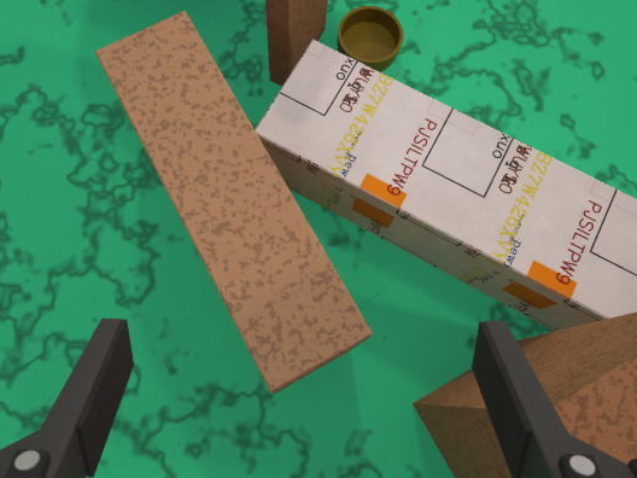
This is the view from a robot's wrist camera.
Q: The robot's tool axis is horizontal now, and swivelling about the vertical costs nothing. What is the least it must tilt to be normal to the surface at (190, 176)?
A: 90°.
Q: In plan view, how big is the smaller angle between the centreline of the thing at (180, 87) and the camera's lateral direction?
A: 60°.
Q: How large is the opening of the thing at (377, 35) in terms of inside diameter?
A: 3.4 cm.
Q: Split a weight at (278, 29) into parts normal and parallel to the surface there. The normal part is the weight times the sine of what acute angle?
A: 0°.
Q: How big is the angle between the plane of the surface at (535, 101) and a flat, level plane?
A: 0°.
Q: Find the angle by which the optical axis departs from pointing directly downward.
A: 15°.
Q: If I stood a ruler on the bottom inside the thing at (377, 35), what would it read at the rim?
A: 1.2 cm.
